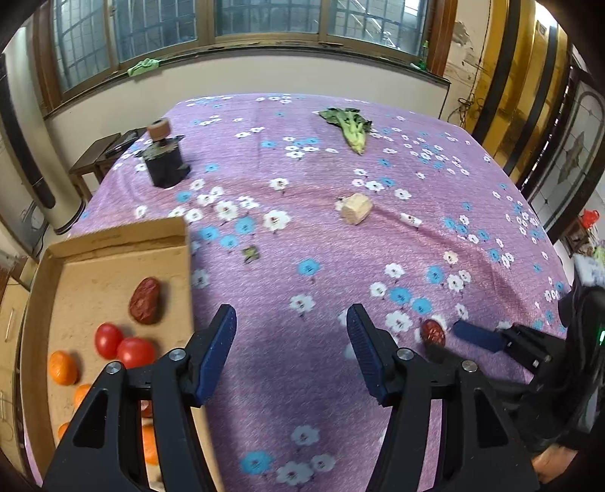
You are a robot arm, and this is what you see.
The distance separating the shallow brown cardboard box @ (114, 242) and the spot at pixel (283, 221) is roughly 189 millimetres.
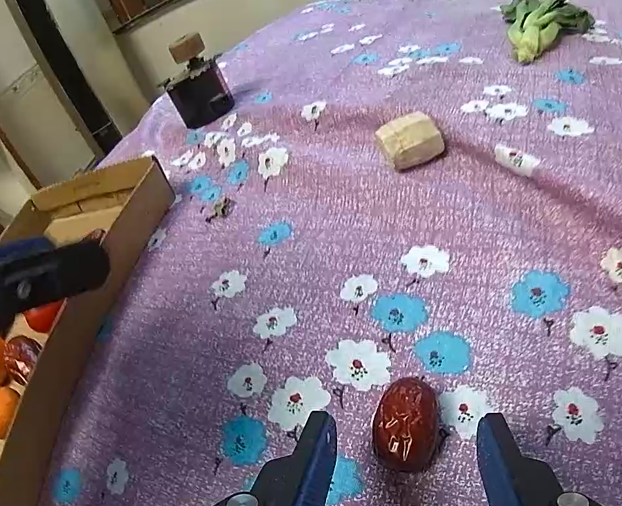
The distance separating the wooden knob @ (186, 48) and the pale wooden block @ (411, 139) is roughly 273 millimetres.
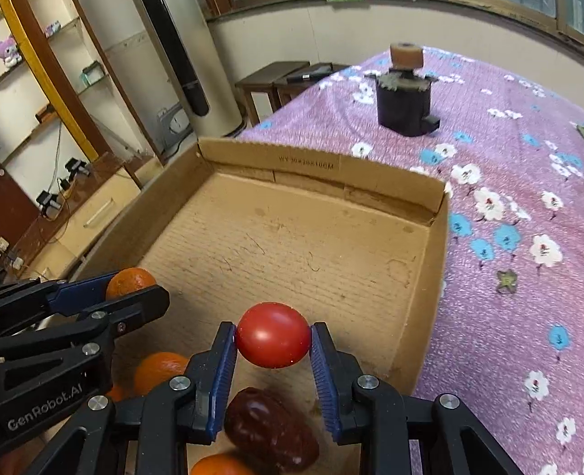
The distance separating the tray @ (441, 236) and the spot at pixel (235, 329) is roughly 120 millimetres.
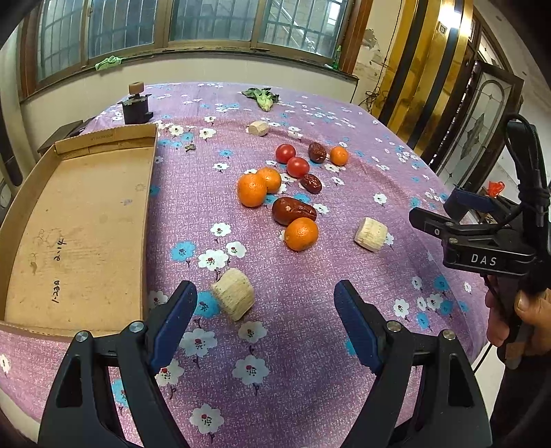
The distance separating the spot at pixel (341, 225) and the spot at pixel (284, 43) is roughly 1608 millimetres.
